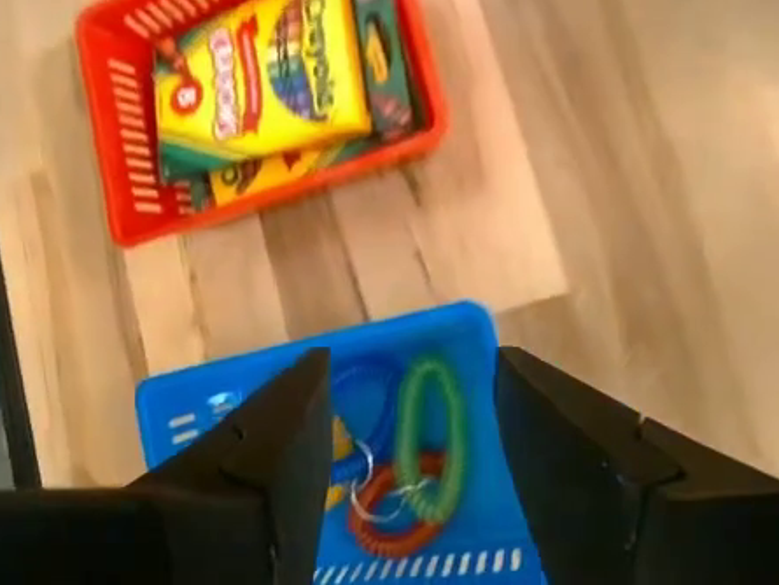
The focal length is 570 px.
Q1. Determine if the end effector, advanced 10 cm along its pointing direction, would still be short of the red basket located at (272,84).
a) No
b) Yes
A1. b

Q2. How much lateral travel brings the tool tip in line with the red basket located at (272,84)?
a) right: 5.2 cm
b) left: 5.2 cm
A2. b

Q3. In the gripper's own frame, where vertically is the red basket located at (272,84) compared with the gripper's line of pointing?
a) up: 4.5 cm
b) down: 4.5 cm
A3. a

